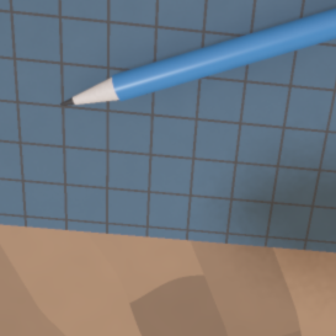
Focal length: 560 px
Operator: How far does the camera sit from pixel x=206, y=301?
Options: 307 millimeters | 184 millimeters | 512 millimeters
Robot: 184 millimeters
Operator: What's the camera depth reading for the pen seen at x=306, y=32?
Options: 134 millimeters | 250 millimeters
Robot: 134 millimeters
Operator: Is the distance from the camera to pixel x=234, y=275 greater than the distance to pixel x=90, y=82?
Options: No | Yes
Robot: Yes
Operator: Any idea how far pixel x=90, y=82 is from pixel x=137, y=214?
Options: 42 millimeters | 22 millimeters
Robot: 42 millimeters
Operator: Let me know the depth of pixel x=18, y=180.
Options: 281 millimeters | 170 millimeters
Robot: 170 millimeters
Operator: What's the distance to pixel x=254, y=235 from the camera position?
Options: 289 millimeters | 171 millimeters
Robot: 171 millimeters
